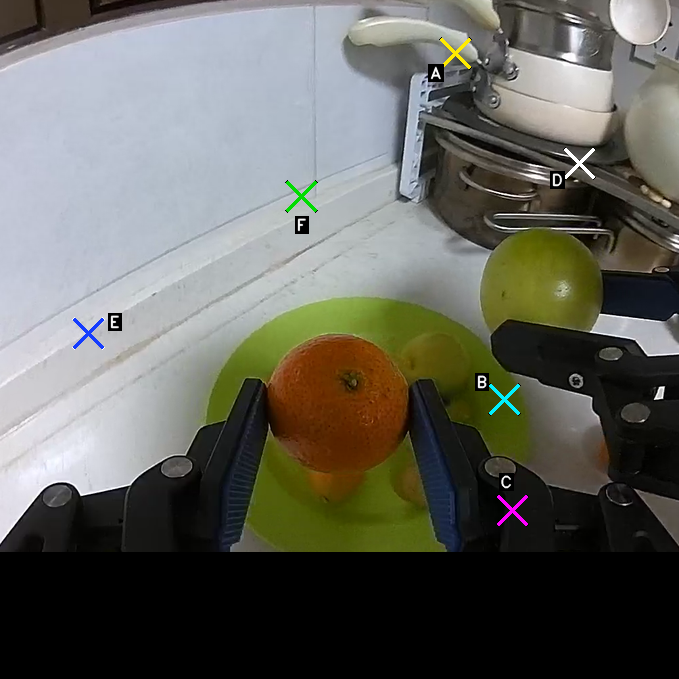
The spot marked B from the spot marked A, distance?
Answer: My estimate is 32.3 centimeters.
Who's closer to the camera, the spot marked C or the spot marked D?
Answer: The spot marked C is closer.
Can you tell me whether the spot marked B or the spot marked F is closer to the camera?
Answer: It's the spot marked B.
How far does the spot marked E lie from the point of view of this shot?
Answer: Close to 28.3 centimeters.
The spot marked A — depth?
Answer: 36.1 centimeters or so.
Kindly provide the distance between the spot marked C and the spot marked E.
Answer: It comes to 31.8 centimeters.
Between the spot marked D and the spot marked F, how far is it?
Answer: Straight line: 28.7 centimeters.
